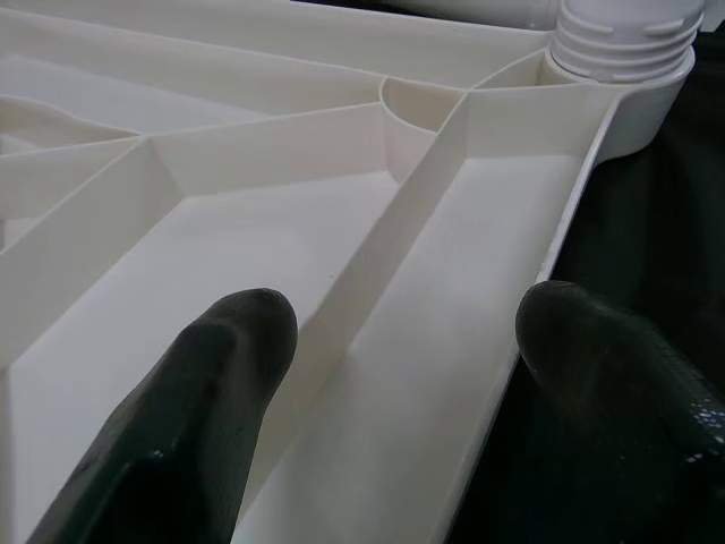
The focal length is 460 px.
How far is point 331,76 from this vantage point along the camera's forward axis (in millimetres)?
219

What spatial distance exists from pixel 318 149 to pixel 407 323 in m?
0.10

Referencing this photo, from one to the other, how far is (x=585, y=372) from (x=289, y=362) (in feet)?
0.20

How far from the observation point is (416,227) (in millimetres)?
175

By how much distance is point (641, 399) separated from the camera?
0.06 metres

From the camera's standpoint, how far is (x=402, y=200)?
0.537ft

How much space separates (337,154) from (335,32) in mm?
92

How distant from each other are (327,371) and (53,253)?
11.7 centimetres

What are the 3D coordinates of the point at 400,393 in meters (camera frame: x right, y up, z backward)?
(0.010, -0.036, -0.134)

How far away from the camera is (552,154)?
0.19 metres

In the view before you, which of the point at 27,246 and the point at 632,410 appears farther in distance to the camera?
the point at 27,246

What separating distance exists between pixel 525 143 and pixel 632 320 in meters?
0.14

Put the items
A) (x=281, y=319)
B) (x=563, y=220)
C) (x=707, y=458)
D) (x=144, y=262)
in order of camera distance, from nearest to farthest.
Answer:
1. (x=707, y=458)
2. (x=281, y=319)
3. (x=563, y=220)
4. (x=144, y=262)

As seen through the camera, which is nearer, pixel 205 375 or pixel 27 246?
pixel 205 375

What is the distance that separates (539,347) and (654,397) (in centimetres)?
3.3

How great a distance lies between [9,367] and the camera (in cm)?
16.5

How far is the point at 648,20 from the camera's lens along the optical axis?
0.544 ft

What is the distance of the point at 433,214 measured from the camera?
0.605ft

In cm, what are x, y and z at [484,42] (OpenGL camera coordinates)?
(5.7, 11.2, -22.2)

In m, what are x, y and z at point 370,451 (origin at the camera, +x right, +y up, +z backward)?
(0.001, -0.048, -0.122)

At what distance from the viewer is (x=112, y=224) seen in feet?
0.63

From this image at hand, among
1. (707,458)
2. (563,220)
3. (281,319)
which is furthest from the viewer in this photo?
(563,220)
